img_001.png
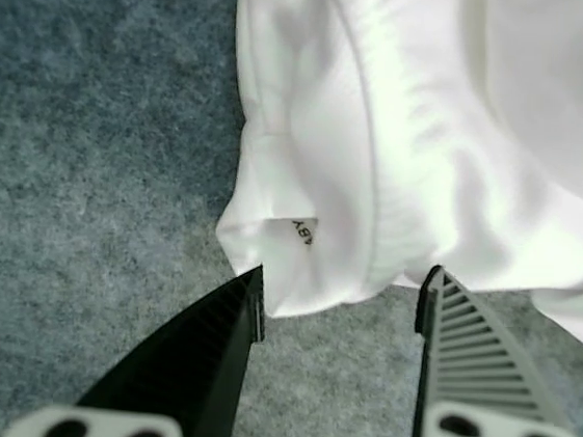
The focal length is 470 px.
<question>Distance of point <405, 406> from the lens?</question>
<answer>Its depth is about 6.9 inches.</answer>
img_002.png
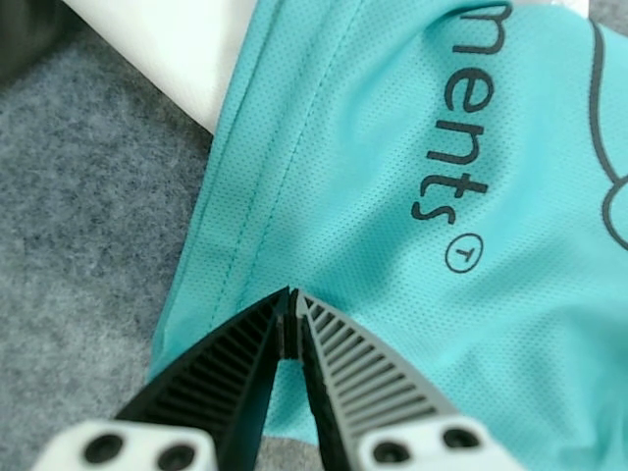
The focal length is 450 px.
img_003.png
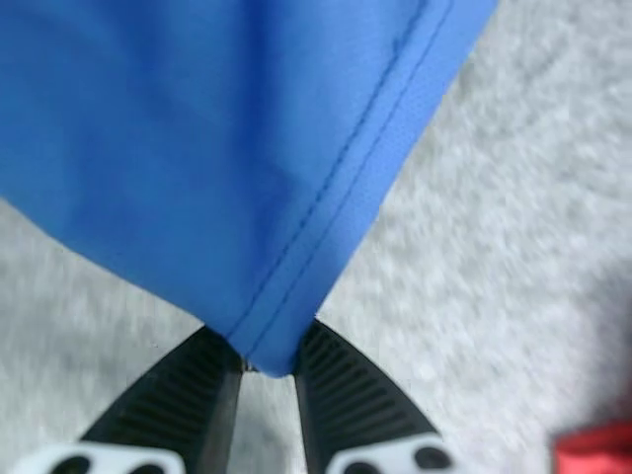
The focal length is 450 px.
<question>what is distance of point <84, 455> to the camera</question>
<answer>Point <84, 455> sits about 2.8 inches away.</answer>
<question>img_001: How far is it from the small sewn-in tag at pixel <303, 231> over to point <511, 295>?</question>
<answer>The distance is about 2.9 inches.</answer>
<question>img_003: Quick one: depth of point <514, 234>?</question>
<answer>About 5.5 inches from the camera.</answer>
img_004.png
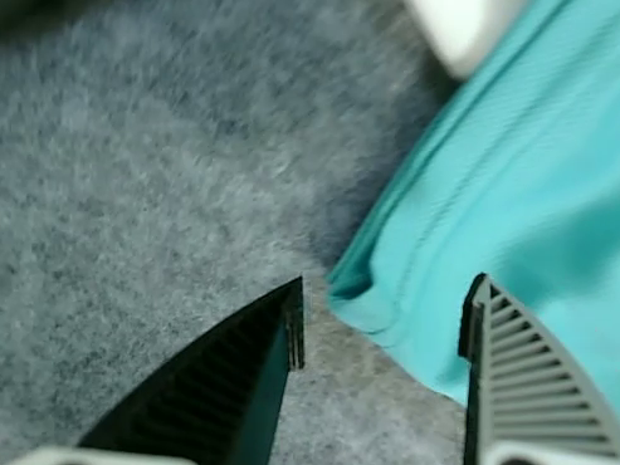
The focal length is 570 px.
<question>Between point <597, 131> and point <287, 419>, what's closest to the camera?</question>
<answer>Point <597, 131>, it seems.</answer>
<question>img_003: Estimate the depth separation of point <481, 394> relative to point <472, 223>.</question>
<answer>Looks like 1.1 inches.</answer>
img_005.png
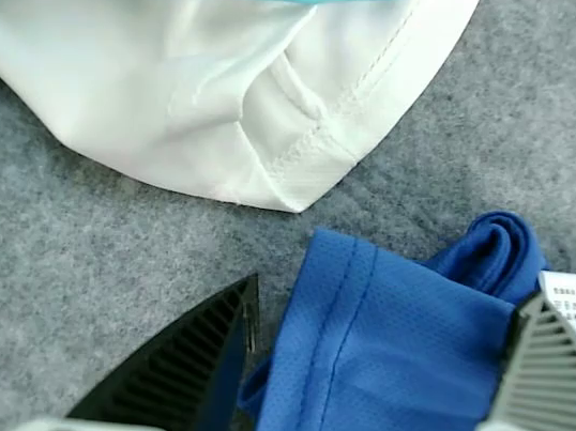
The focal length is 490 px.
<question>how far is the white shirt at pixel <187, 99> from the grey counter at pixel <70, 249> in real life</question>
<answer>It comes to 2.3 inches.</answer>
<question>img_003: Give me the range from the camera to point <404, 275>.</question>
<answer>It's about 5.8 inches away.</answer>
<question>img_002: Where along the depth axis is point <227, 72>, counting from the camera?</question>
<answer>Estimated at 4.8 inches.</answer>
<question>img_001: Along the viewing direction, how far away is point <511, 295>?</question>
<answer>Somewhere near 6.0 inches.</answer>
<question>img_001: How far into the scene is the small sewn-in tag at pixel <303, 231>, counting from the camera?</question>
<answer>Looks like 5.2 inches.</answer>
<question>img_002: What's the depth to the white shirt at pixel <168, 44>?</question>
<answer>I'd estimate 4.8 inches.</answer>
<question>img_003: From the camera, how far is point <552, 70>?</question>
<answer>It's about 4.8 inches away.</answer>
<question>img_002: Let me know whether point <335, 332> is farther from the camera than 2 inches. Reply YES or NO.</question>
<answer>YES</answer>
